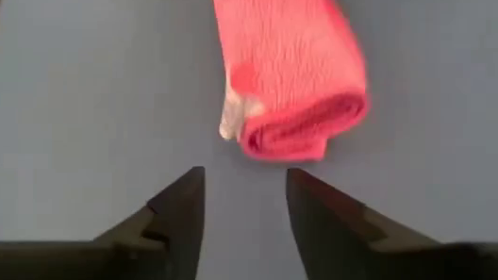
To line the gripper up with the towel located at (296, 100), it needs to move 27mm right.
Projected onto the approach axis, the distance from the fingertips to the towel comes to 41mm.
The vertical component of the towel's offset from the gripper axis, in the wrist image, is 18mm up.
